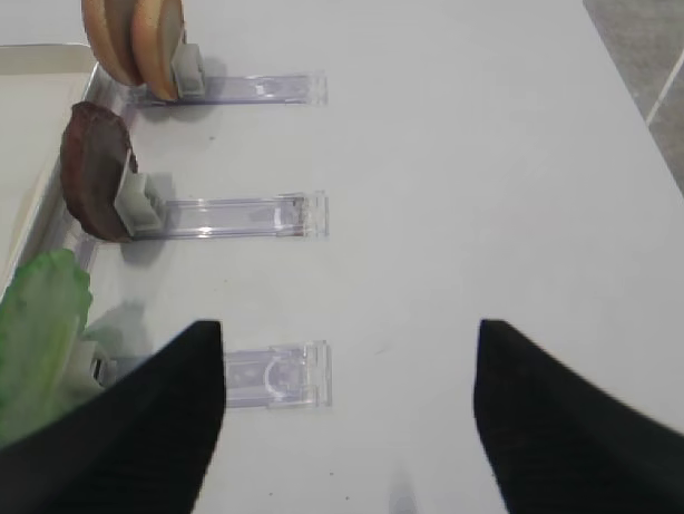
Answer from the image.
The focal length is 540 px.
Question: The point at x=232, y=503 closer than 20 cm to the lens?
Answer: no

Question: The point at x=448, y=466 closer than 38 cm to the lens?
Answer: yes

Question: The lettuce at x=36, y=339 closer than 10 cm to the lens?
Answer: no

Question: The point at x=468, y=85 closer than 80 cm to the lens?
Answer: yes

